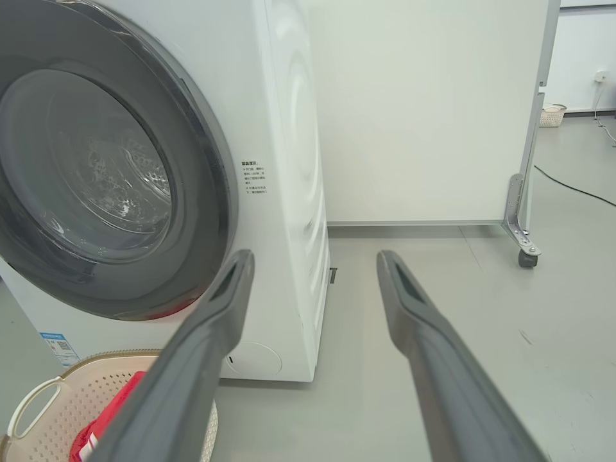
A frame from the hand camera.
What's farther from the viewpoint: the spot at 153,41 or the spot at 43,262? Return JSON.
Answer: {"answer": "spot at 43,262"}
What's the z-distance of the spot at 248,70 from the camera? Give it in centimeters. No need to be exact. Return JSON.
Answer: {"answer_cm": 39}
Find the depth of the spot at 479,157. Give it in centimeters. No need to be exact. Return JSON.
Answer: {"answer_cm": 100}
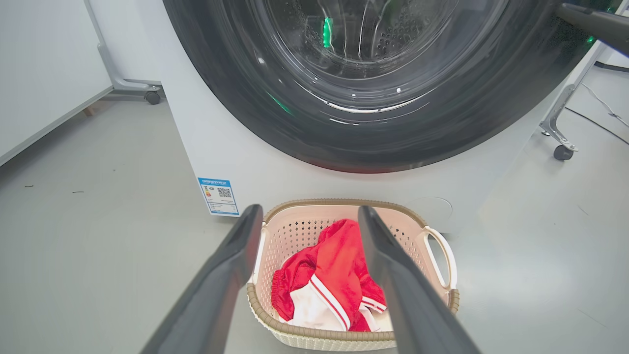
What's farther from the viewpoint: the spot at 532,19 or the spot at 169,143? Return JSON.
Answer: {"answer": "spot at 169,143"}
What's the z-distance of the spot at 497,269 from the camera? Give it in centimeters. No need to be exact. Return JSON.
Answer: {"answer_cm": 51}
Find the depth of the spot at 227,171. Give it in centimeters. No need to be exact. Return JSON.
Answer: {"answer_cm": 47}
